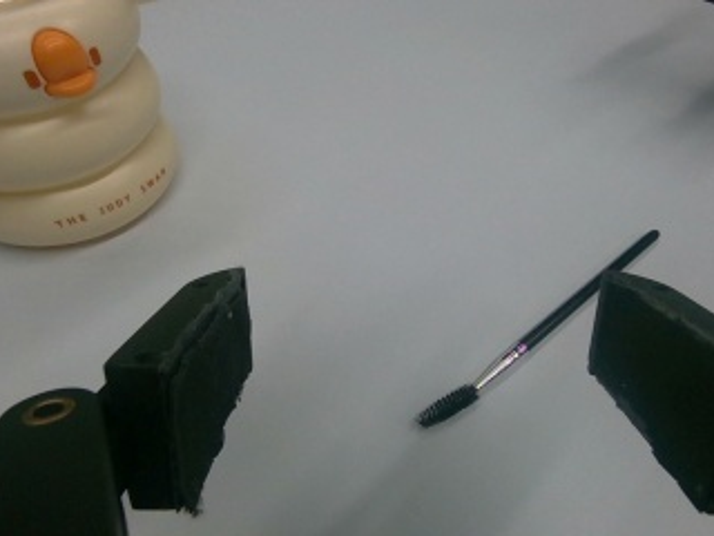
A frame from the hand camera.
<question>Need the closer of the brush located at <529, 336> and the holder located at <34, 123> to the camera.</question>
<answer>The holder is closer.</answer>
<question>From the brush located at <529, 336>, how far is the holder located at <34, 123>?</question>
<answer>They're about 214 mm apart.</answer>
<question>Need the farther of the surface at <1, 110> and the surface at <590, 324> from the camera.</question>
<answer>The surface at <590, 324>.</answer>
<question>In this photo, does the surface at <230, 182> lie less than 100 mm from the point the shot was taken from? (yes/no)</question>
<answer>no</answer>
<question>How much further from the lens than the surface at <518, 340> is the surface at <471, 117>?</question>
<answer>Roughly 107 mm farther from the camera.</answer>
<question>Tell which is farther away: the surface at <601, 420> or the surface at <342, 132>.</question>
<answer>I think the surface at <342, 132>.</answer>
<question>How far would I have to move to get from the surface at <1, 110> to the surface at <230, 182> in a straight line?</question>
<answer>Somewhere around 111 mm.</answer>
